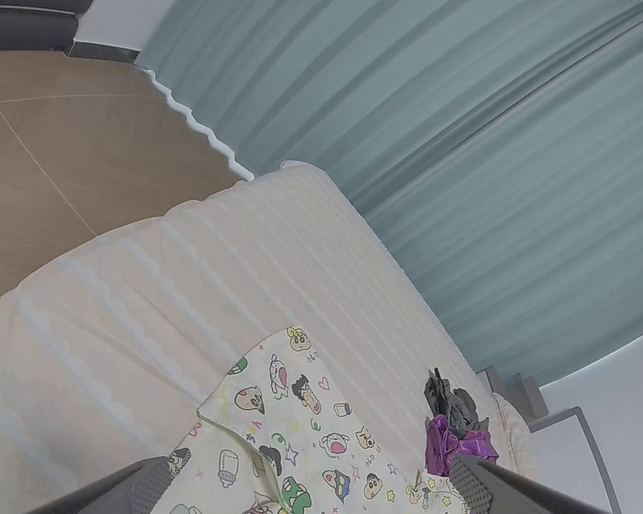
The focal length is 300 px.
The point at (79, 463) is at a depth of 0.15m.
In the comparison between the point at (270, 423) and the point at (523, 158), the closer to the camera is the point at (270, 423).
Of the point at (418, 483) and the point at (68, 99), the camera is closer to the point at (418, 483).
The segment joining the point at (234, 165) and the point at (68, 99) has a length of 0.90m.
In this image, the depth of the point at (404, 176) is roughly 1.46m.
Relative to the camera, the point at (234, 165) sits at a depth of 1.65m.
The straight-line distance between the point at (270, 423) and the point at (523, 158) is 1.57m.
